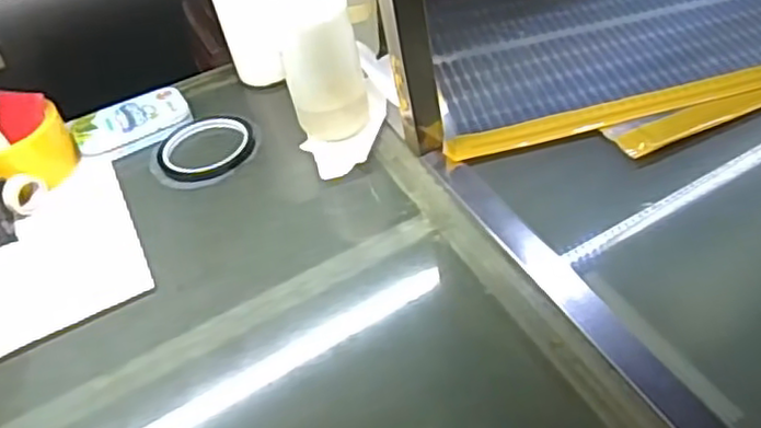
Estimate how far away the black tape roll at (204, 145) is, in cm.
71.6
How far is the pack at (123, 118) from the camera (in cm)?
73.7
